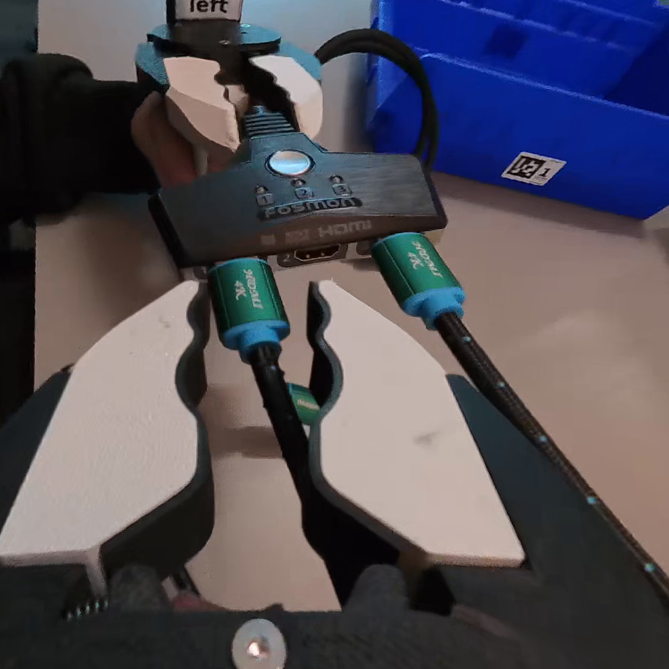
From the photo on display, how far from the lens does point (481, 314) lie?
38.5 centimetres

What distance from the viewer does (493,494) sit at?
76 millimetres

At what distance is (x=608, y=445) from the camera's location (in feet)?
1.190

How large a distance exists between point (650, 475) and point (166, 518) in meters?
0.380

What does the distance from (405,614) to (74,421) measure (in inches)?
2.29

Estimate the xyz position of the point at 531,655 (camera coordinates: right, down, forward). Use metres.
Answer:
(0.021, 0.035, 0.059)

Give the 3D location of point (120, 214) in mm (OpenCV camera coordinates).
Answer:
(-157, -88, 325)

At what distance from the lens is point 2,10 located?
4.520 ft

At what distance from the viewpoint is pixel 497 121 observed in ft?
1.286

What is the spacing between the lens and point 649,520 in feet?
1.130

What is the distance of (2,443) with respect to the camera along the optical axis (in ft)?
0.233

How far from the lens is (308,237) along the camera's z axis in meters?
0.147

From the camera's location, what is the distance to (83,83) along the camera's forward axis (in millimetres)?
276

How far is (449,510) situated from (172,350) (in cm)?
5.9

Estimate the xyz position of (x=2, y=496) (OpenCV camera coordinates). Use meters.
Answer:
(-0.049, 0.024, 0.064)
